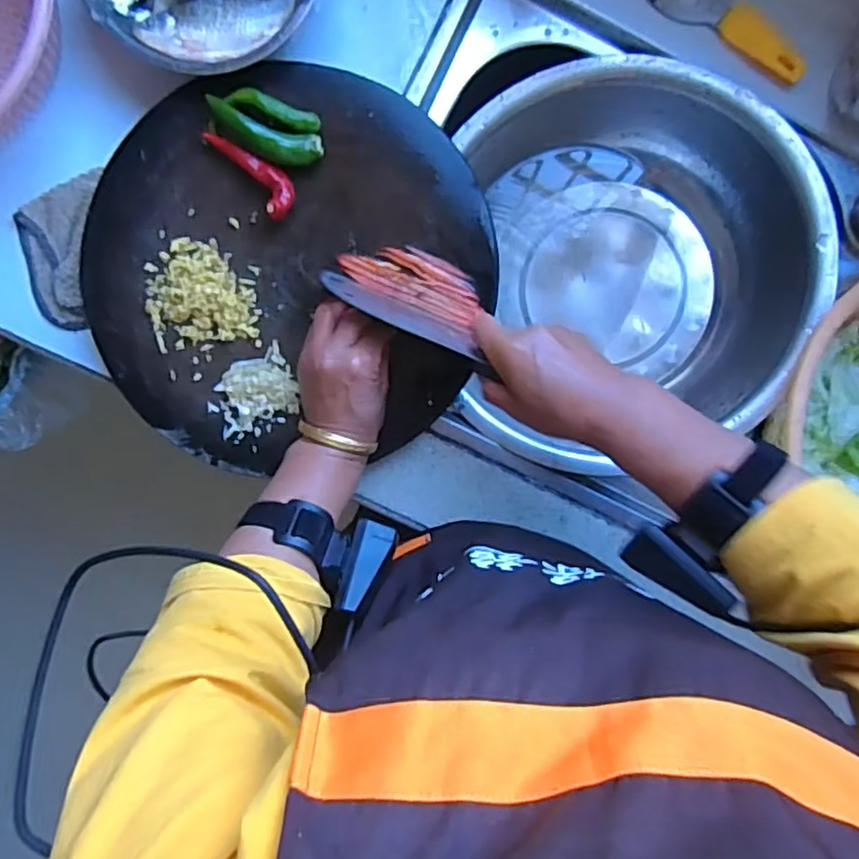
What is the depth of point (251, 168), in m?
0.498
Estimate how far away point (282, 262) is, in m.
0.503
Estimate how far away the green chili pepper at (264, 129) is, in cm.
50.1
